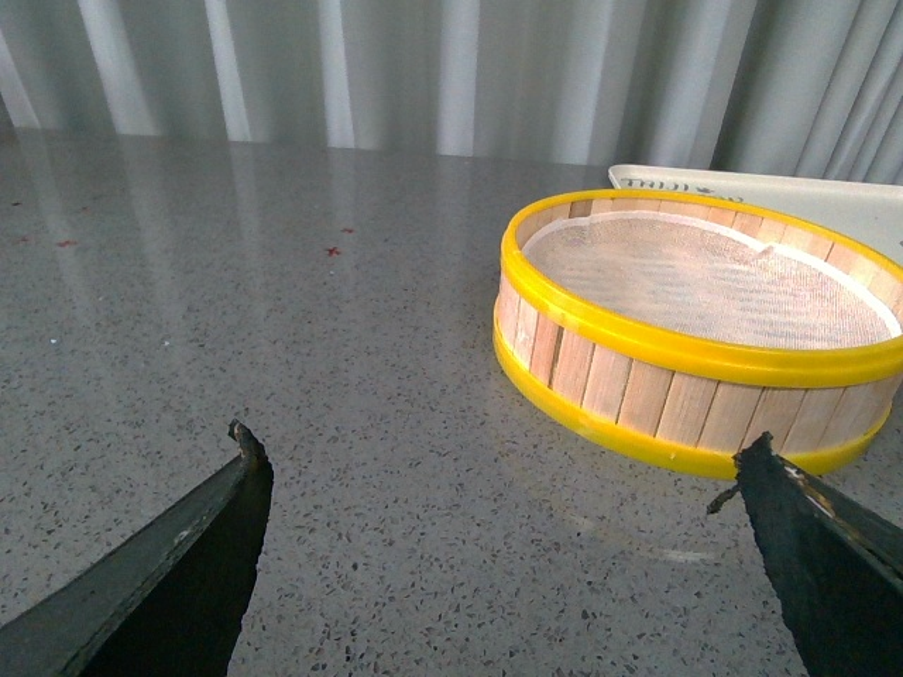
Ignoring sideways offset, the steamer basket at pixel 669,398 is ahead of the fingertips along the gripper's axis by 119mm.
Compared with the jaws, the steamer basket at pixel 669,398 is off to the right.
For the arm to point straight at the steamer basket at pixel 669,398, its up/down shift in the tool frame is 69mm down.
